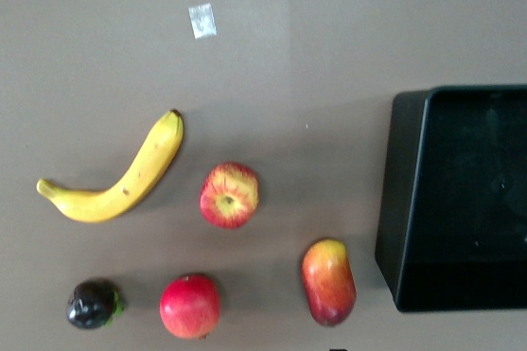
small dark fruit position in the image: 93,304
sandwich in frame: no
